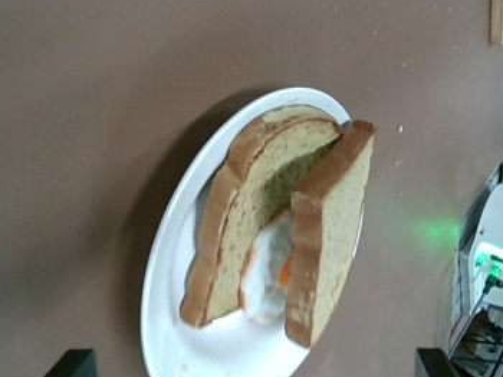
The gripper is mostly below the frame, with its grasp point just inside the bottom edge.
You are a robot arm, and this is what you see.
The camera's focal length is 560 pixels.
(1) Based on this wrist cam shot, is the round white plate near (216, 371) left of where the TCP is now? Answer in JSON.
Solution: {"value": true}
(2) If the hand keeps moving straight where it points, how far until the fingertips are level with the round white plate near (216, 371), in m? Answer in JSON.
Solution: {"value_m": 0.205}
